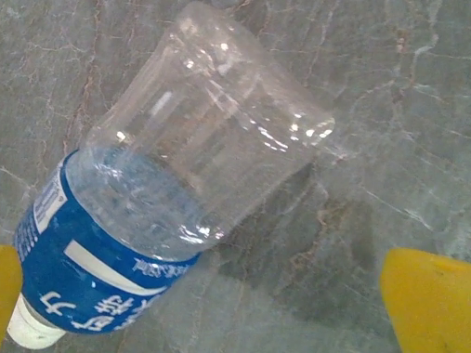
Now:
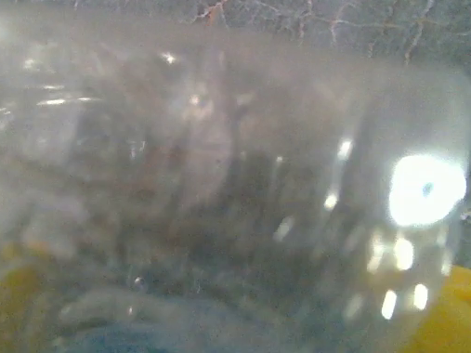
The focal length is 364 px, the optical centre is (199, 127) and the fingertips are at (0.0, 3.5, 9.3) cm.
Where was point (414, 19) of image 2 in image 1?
[314, 48]
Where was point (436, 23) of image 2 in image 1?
[325, 50]
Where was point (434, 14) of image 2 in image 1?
[325, 45]
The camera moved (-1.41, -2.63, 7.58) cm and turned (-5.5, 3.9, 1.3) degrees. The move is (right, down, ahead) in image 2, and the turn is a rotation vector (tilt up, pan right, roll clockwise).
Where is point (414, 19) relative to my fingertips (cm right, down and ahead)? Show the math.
Same point in image 1: (314, 48)
Lens distortion: small
Corrected for the turn = (314, 48) rotated by (5.5, -3.9, -1.3) degrees = (288, 10)
Shift in x = 288 - 414 = -126 px
Pixels from centre = 288 - 199 = 89 px
Depth = (focal length · move right - pixels from centre · move ahead) / shift = (364 · (-1.41) - 89 · 7.58) / (-126) = (-513.24 - 674.62) / (-126) = -1187.86 / (-126) = 9.4 cm
Right of the camera = (x - centre x) · depth / focal length = (414 - 199) · 9.4 / 364 = 5.6 cm
Down from the camera = (y - centre y) · depth / focal length = (19 - 127) · 9.4 / 364 = -2.8 cm
From the fingertips = (right, down, depth) - fingertips = (5.6, -2.8, 9.4) - (0.0, 3.5, 9.3) = (5.6, -6.3, 0.1) cm
Between the fingers? no
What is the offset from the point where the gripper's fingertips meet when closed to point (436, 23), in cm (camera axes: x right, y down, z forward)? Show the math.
Same point in image 1: (325, 50)
Lens distortion: small
Corrected for the turn = (325, 50) rotated by (5.5, -3.9, -1.3) degrees = (298, 12)
Shift in x = 298 - 436 = -138 px
Pixels from centre = 298 - 199 = 99 px
Depth = (focal length · move right - pixels from centre · move ahead) / shift = (364 · (-1.41) - 99 · 7.58) / (-138) = (-513.24 - 750.42) / (-138) = -1263.66 / (-138) = 9.2 cm
Right of the camera = (x - centre x) · depth / focal length = (436 - 199) · 9.2 / 364 = 6.0 cm
Down from the camera = (y - centre y) · depth / focal length = (23 - 127) · 9.2 / 364 = -2.6 cm
From the fingertips = (right, down, depth) - fingertips = (6.0, -2.6, 9.2) - (0.0, 3.5, 9.3) = (6.0, -6.1, -0.1) cm
Between the fingers? no
